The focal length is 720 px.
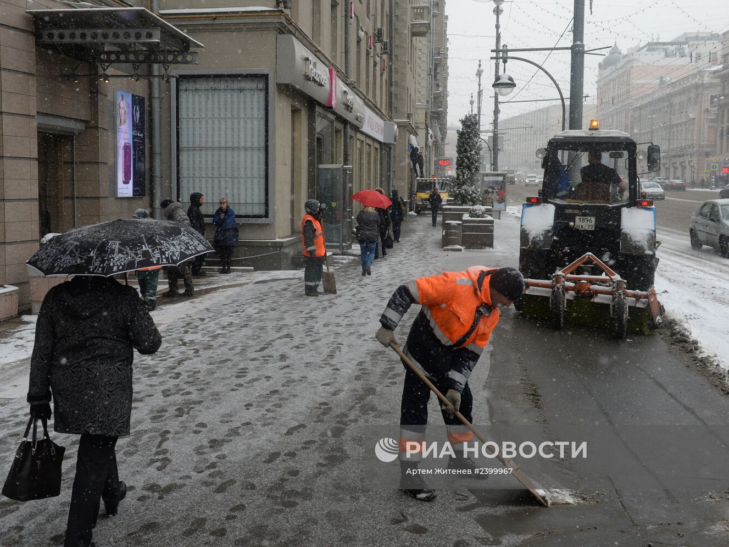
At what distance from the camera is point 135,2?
48.3 feet

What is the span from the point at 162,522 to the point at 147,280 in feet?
22.6

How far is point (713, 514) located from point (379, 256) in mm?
14471

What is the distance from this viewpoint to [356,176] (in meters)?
27.3

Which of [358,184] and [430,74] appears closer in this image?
[358,184]

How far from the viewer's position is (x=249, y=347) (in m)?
8.47

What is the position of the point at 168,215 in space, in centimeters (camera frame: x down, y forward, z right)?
(-99, 1224, -333)

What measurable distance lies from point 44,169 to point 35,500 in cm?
953

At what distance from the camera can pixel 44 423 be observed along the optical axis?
12.3 feet

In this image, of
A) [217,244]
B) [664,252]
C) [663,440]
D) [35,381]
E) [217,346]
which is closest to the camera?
[35,381]

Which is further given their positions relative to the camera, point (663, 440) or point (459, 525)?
point (663, 440)

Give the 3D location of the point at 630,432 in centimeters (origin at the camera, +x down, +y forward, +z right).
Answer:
(125, 568, 211)

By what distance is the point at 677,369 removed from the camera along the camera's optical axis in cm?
760

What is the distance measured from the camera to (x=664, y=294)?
12.4 m

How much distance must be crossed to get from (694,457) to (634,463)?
48 centimetres

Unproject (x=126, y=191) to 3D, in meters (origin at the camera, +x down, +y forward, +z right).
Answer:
(-1.59, 14.00, -4.64)

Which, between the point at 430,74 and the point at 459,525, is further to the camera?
the point at 430,74

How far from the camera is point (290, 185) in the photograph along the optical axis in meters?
17.5

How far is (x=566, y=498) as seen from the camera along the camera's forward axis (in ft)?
14.7

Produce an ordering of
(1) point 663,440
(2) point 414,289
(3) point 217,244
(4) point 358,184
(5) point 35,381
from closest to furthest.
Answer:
(5) point 35,381
(2) point 414,289
(1) point 663,440
(3) point 217,244
(4) point 358,184

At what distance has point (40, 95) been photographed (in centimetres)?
1082

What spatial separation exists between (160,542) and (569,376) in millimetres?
4725

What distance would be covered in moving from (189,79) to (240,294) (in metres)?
5.97
